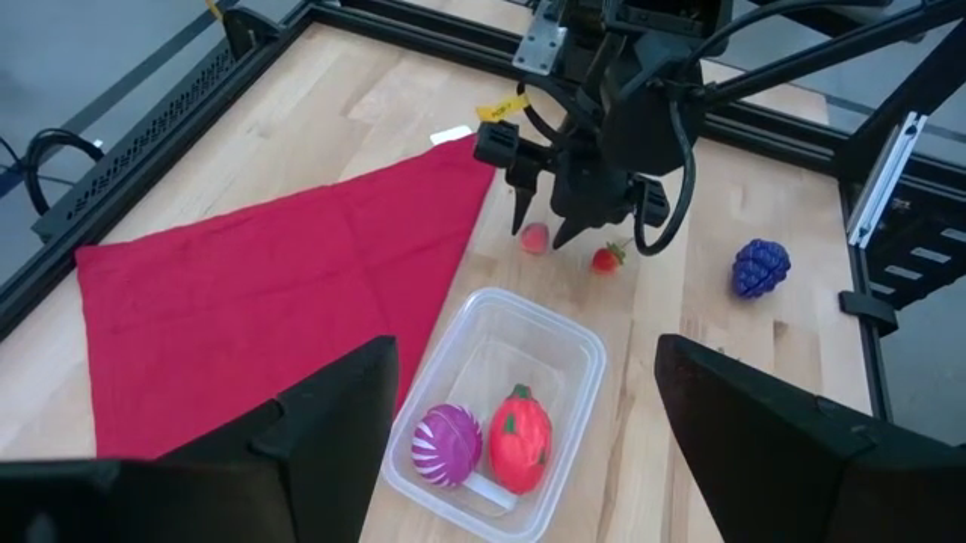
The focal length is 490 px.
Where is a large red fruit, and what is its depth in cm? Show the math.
Pixel: (521, 430)
Edge pixels: (520, 385), (520, 493)
Span in the image = 493 - 385 = 108 px
Actual span ≈ 7.7 cm
Depth = focal length * actual span / span in the image = 490 * 7.7 / 108 = 34.9 cm
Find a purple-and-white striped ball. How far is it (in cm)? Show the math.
Pixel: (447, 438)
Edge pixels: (440, 484), (453, 406)
Span in the image = sqrt((453 - 440)^2 + (484 - 406)^2) = 79 px
Actual span ≈ 5.3 cm
Depth = focal length * actual span / span in the image = 490 * 5.3 / 79 = 32.9 cm
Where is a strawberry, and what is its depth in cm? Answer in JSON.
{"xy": [535, 236], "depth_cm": 50.2}
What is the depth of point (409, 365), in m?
0.412
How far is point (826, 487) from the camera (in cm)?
6.0
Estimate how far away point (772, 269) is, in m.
0.470
